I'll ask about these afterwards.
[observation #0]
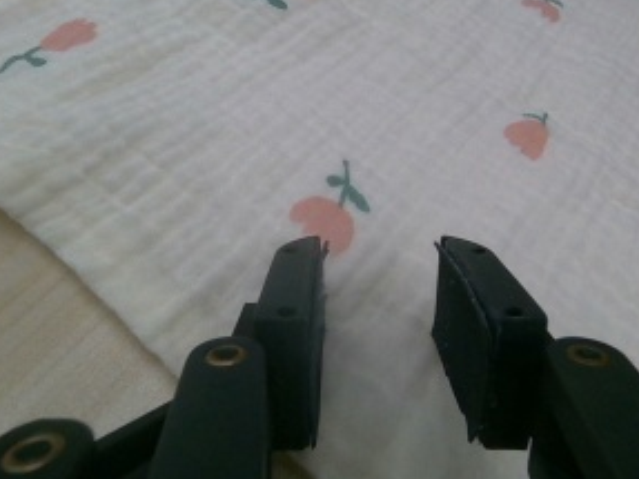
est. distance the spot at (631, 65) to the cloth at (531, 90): 5.9 centimetres.
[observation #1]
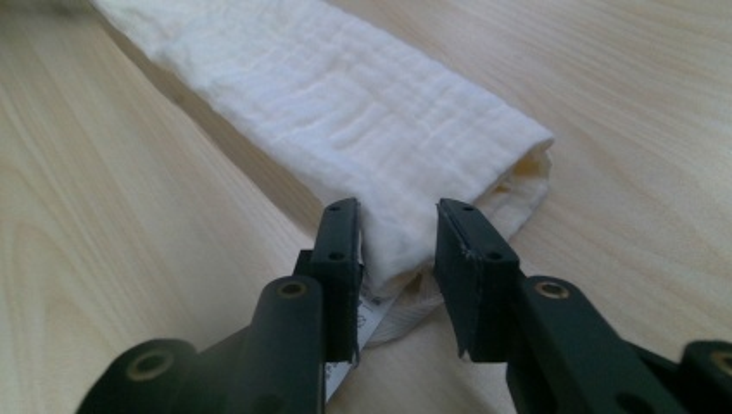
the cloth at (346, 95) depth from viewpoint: 13.5 centimetres.
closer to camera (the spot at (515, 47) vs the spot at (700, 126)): The spot at (700, 126).
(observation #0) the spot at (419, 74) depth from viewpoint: 17.0 centimetres.
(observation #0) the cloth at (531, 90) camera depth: 17.7 centimetres.
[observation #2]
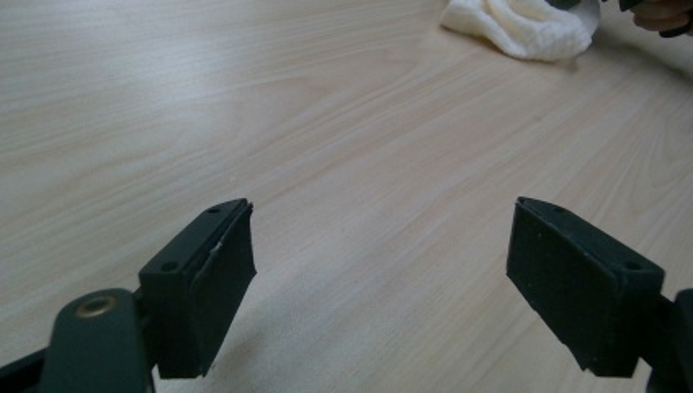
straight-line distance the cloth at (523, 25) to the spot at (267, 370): 31.5 centimetres.
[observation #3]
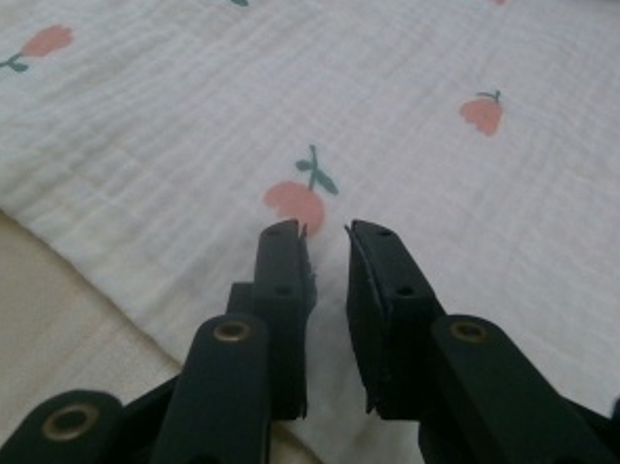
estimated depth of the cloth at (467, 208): 14.4 centimetres.
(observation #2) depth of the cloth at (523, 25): 29.0 centimetres.
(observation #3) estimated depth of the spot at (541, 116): 17.5 centimetres.
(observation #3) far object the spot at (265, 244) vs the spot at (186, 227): The spot at (186, 227).
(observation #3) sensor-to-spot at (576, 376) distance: 12.2 centimetres.
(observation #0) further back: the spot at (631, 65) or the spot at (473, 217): The spot at (631, 65).
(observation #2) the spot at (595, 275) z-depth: 6.8 centimetres.
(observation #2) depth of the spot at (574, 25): 29.1 centimetres.
